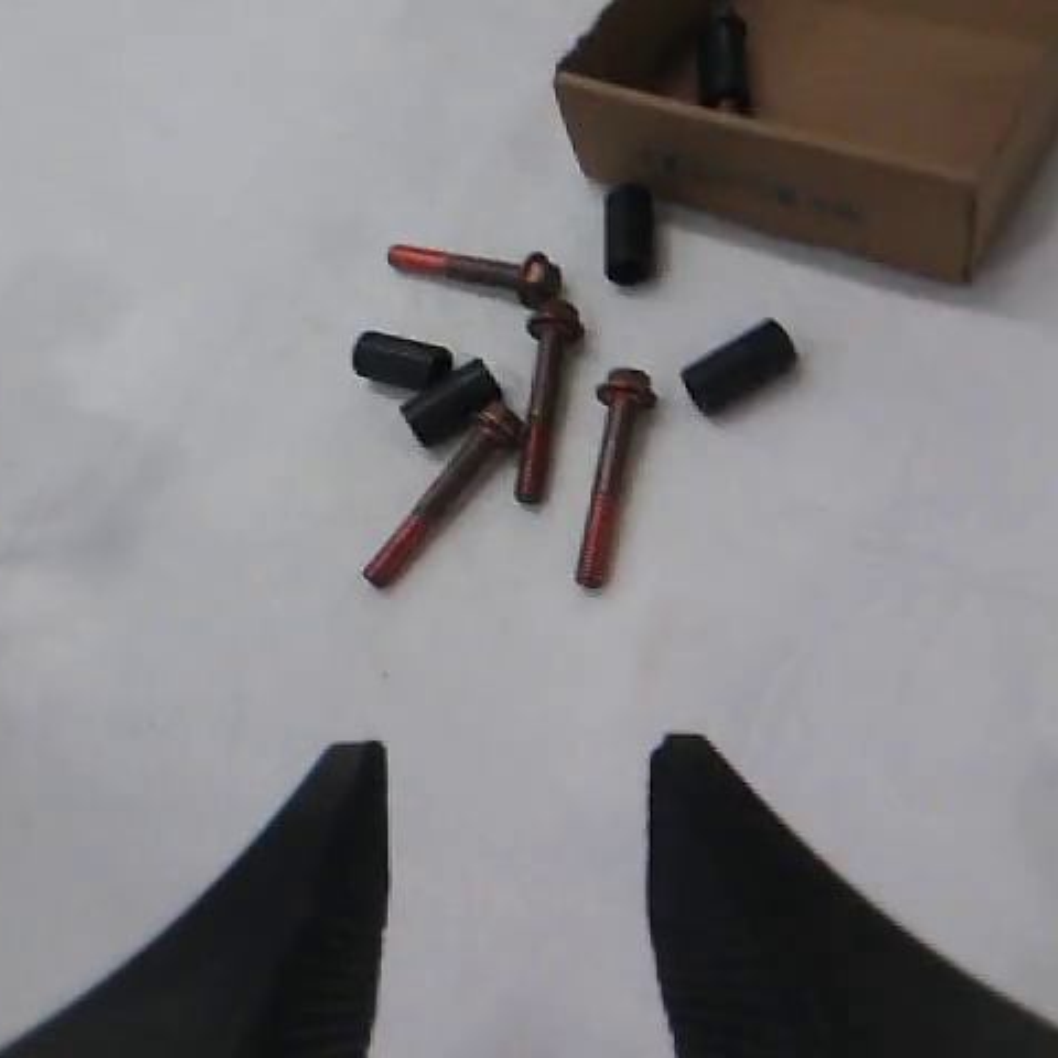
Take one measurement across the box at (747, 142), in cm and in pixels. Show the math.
Physical size: about 16.5 cm
Edge pixels: (571, 142), (1054, 142)
Size in the image = 1054 - 571 = 483 px
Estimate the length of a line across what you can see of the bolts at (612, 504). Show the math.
Physical size: about 7.3 cm
Edge pixels: (603, 584), (629, 368)
Size in the image = sqrt((629 - 603)^2 + (584 - 368)^2) = 218 px
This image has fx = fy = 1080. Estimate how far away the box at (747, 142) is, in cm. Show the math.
Depth = focal length * physical size / size in the image = 1080 * 16.5 / 483 = 36.9 cm
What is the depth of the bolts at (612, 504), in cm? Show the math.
Depth = focal length * physical size / size in the image = 1080 * 7.3 / 218 = 36.2 cm
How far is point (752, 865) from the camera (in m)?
0.087
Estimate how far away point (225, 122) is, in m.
0.501
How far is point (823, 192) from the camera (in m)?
0.352
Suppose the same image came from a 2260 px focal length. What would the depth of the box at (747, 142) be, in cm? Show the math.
Depth = focal length * physical size / size in the image = 2260 * 16.5 / 483 = 77.2 cm
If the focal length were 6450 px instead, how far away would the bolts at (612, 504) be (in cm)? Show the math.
Depth = focal length * physical size / size in the image = 6450 * 7.3 / 218 = 216.0 cm
